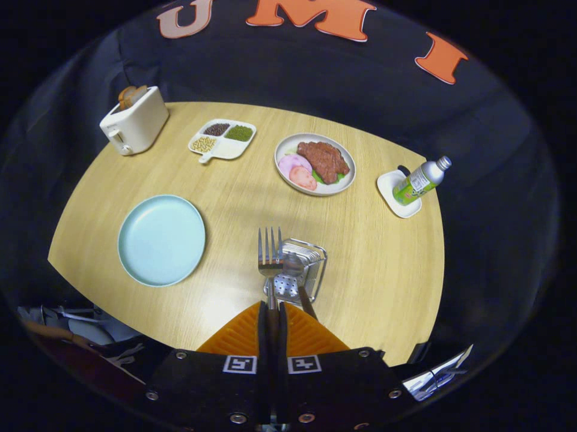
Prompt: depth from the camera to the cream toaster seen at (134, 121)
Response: 315 millimeters

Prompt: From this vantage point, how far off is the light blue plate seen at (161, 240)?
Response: 332 millimeters

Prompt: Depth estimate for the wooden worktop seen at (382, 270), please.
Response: 377 millimeters

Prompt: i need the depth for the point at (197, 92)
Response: 606 millimeters

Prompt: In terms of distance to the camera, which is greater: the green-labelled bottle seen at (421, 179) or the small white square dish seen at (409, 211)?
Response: the small white square dish

